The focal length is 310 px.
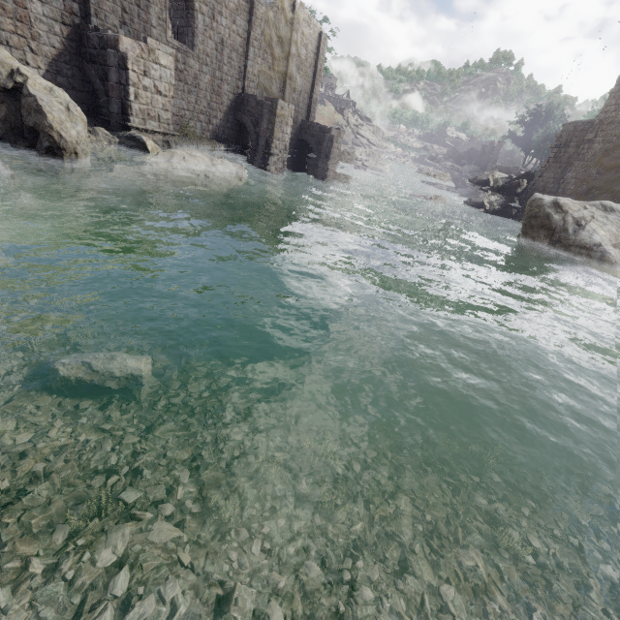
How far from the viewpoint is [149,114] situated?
12.8 m

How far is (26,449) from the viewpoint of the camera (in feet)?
10.1

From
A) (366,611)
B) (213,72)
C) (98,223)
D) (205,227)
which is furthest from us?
(213,72)

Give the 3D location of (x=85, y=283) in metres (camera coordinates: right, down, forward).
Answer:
(-3.99, -0.47, 5.51)

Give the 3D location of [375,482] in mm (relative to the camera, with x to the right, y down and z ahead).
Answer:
(778, 2058, 3689)

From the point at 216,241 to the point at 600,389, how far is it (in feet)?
29.7

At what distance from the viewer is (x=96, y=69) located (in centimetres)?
1225

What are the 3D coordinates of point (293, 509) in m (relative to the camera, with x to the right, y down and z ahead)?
(-0.18, 2.06, 3.21)

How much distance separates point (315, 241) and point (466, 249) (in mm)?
6029

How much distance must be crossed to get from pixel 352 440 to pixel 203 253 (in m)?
5.86

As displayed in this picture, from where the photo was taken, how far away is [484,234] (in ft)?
65.6

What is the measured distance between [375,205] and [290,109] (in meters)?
8.48

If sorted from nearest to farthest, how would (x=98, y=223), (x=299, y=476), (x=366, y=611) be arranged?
(x=366, y=611) → (x=299, y=476) → (x=98, y=223)

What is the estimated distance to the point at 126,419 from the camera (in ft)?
11.8

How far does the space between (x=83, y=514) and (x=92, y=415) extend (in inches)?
44.7

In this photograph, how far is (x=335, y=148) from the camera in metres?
28.2

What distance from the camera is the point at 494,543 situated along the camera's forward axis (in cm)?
334

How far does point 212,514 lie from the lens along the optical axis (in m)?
2.93

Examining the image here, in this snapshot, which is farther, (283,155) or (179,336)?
(283,155)

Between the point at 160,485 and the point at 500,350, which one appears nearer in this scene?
the point at 160,485

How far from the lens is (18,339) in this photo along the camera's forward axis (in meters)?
4.05

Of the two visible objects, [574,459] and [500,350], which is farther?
[500,350]

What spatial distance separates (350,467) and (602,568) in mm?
2792
